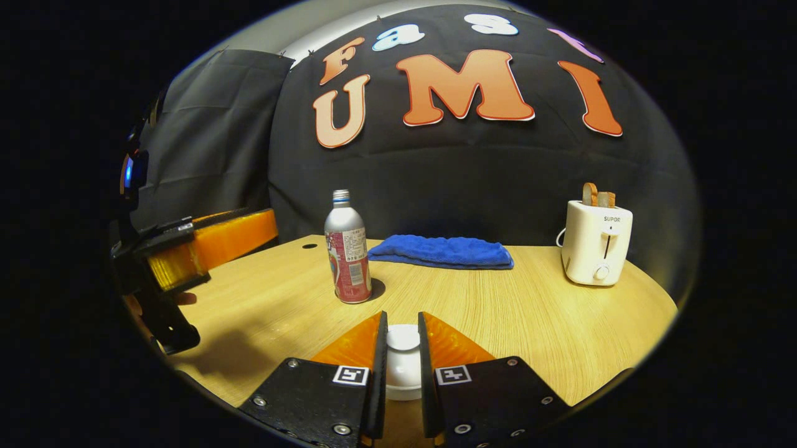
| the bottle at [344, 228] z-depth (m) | 0.280 |
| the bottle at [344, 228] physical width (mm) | 61 |
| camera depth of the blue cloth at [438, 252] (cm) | 48.5 |
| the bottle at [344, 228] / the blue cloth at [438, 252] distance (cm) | 27.9 |
